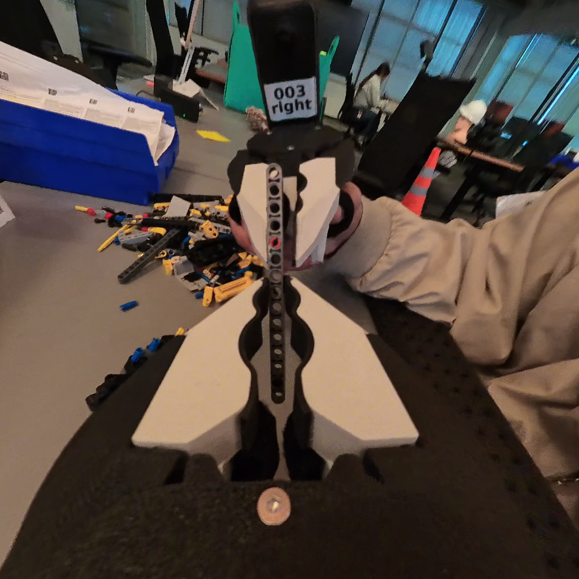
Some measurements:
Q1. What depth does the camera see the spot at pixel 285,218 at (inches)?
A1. about 6.9 in

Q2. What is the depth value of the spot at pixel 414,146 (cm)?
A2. about 113.0 cm

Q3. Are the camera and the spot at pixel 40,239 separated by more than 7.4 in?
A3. yes

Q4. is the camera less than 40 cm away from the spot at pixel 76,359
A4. yes

